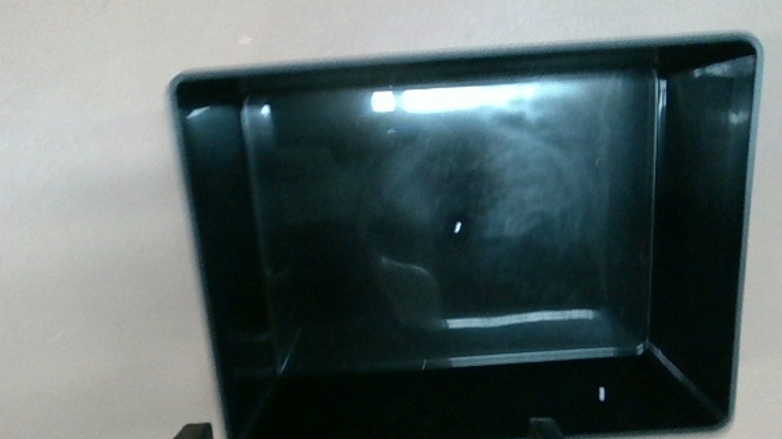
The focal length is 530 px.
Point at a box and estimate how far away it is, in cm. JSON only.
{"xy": [691, 248], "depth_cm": 35.3}
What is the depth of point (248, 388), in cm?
37.2
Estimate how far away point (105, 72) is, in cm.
37.5
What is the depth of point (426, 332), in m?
0.42
